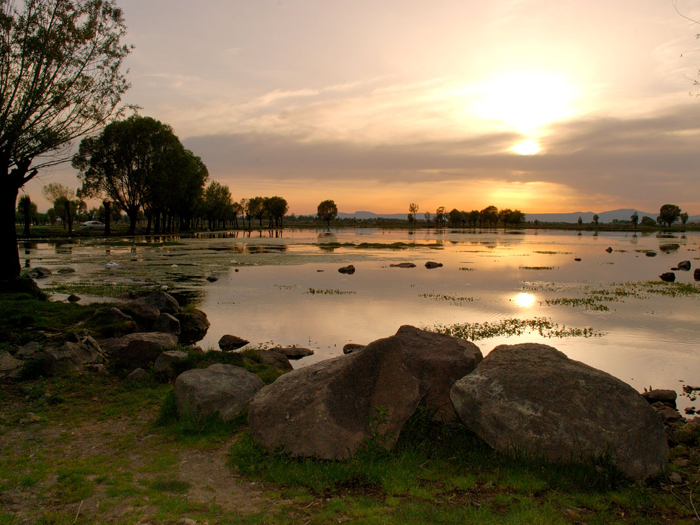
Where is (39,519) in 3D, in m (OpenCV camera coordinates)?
(-4.00, 3.32, 6.09)

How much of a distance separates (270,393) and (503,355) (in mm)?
4646

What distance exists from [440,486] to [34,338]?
15.1 metres

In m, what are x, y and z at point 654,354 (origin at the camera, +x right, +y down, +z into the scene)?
(12.04, 3.62, 17.79)

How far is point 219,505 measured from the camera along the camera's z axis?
21.6 feet

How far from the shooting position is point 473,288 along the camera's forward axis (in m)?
34.5

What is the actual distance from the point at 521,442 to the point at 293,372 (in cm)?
445

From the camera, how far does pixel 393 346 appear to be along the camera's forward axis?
885 cm

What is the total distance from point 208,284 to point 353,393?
2919 cm

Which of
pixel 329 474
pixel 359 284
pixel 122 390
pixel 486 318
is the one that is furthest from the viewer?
pixel 359 284

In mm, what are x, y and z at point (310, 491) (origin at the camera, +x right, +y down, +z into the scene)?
(-595, 3450, 6951)

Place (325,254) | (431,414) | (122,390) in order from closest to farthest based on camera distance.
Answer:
(431,414), (122,390), (325,254)

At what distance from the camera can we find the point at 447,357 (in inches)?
382

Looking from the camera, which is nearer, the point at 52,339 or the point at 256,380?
the point at 256,380

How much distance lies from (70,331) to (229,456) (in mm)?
11892

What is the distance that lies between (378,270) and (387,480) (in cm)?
3855

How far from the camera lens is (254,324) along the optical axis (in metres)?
22.7

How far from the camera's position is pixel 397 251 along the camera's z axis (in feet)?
242

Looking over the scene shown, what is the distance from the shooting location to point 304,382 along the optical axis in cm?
868

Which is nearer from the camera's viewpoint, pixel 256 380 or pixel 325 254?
pixel 256 380

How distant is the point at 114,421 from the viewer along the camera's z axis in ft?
32.3

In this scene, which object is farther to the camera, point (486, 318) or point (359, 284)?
point (359, 284)

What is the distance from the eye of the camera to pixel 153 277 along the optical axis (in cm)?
3771
